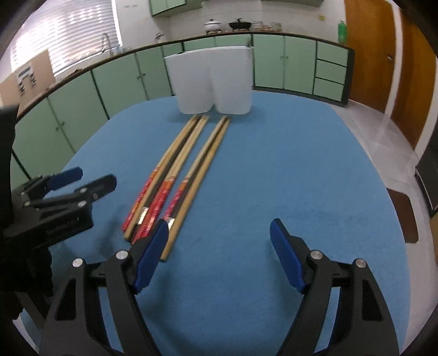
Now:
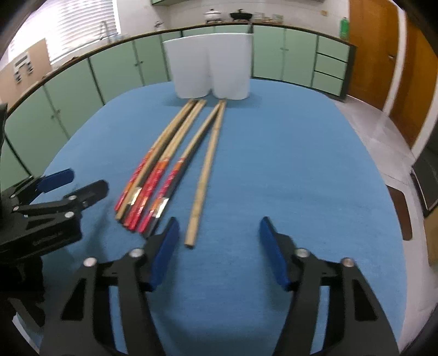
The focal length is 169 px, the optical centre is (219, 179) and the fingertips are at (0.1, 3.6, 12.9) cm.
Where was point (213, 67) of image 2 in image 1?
[215, 82]
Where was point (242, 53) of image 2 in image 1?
[243, 66]
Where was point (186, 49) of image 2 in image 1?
[187, 65]
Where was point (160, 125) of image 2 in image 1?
[164, 144]
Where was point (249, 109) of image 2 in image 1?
[253, 123]
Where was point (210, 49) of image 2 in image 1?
[211, 64]
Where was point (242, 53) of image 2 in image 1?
[243, 67]
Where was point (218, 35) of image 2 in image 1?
[219, 50]
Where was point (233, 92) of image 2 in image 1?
[236, 107]
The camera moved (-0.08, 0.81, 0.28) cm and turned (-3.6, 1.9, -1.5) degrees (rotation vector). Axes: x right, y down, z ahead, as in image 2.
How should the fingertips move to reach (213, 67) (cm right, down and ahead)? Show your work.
Same point in image 1: (215, 82)
Lens distortion: too large to triangulate
Depth ≈ 23.9 cm
Right of the camera ≈ -1.1 cm
Down from the camera ≈ -19.0 cm
Offset = (right, down, depth) − fingertips = (-1.1, -19.0, 23.9) − (0.1, 3.6, 12.9) = (-1.2, -22.6, 11.0) cm
Is that point where the fingertips would close? no
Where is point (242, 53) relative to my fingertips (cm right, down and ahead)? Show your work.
Same point in image 1: (243, 66)
Lens distortion: too large to triangulate
Depth ≈ 20.6 cm
Right of the camera ≈ 3.6 cm
Down from the camera ≈ -19.7 cm
Offset = (right, down, depth) − fingertips = (3.6, -19.7, 20.6) − (0.1, 3.6, 12.9) = (3.5, -23.3, 7.7) cm
Is that point where the fingertips would close? no
